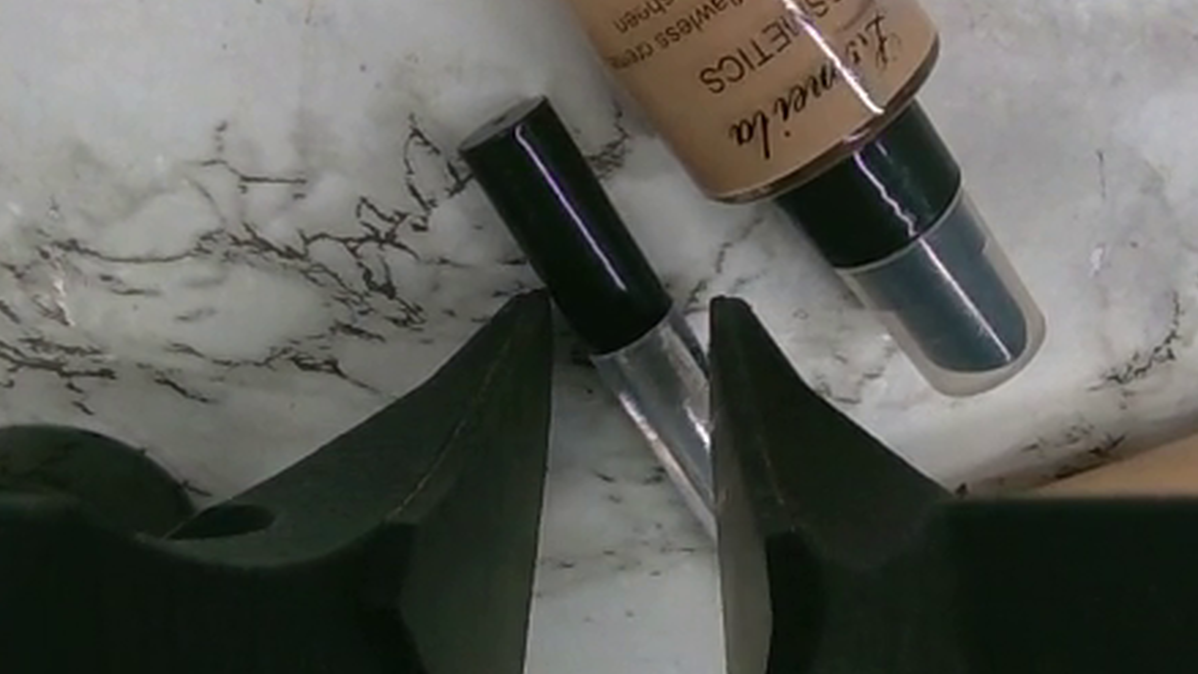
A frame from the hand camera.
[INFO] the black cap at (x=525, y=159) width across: 0.013 metres.
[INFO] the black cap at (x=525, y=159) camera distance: 0.139 metres.
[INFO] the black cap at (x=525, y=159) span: 0.035 metres.
